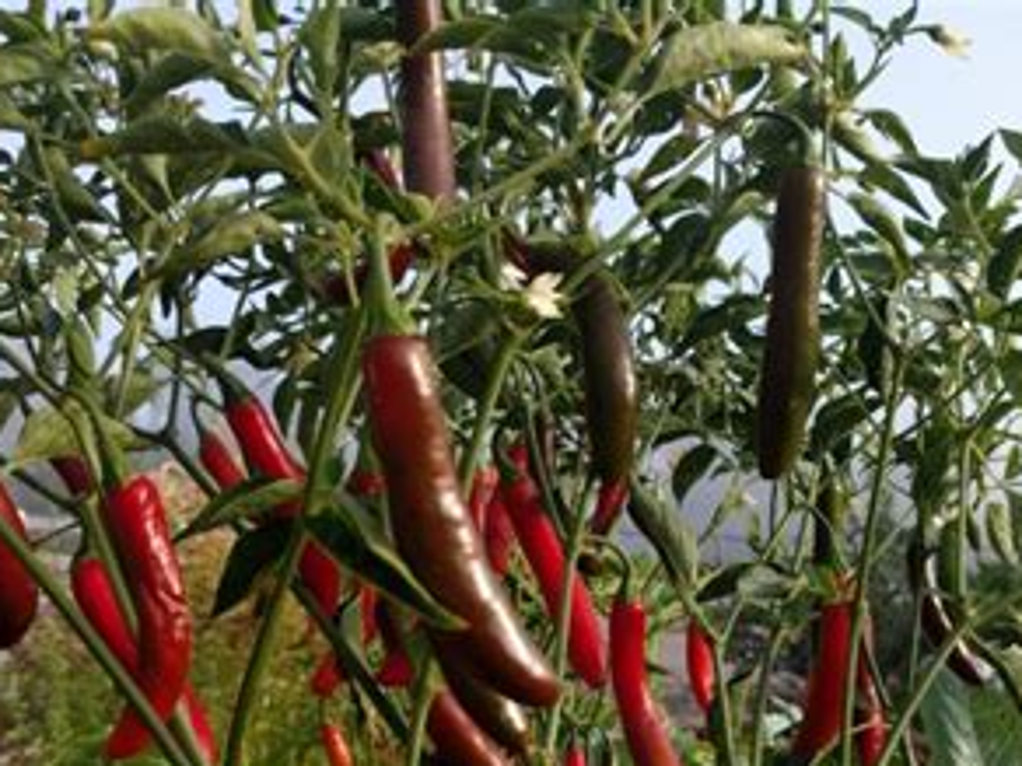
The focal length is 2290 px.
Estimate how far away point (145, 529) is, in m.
0.928
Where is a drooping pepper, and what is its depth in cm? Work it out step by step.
Location: (442, 519)
Endpoints: (372, 341), (526, 704)
Size in pixels = √((526 − 372)² + (704 − 341)²) = 394 px
Real size ≈ 13.3 cm
Depth = focal length × real size / size in pixels = 2290 × 13.3 / 394 = 77.3 cm
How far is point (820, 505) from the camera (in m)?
1.195
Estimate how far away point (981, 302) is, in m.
1.012
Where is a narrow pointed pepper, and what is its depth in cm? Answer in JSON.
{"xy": [649, 729], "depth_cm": 106.6}
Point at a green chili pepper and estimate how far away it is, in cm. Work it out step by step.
Location: (792, 320)
Endpoints: (778, 477), (806, 166)
Size in pixels = √((806 − 778)² + (477 − 166)²) = 312 px
Real size ≈ 12.0 cm
Depth = focal length × real size / size in pixels = 2290 × 12.0 / 312 = 88.1 cm
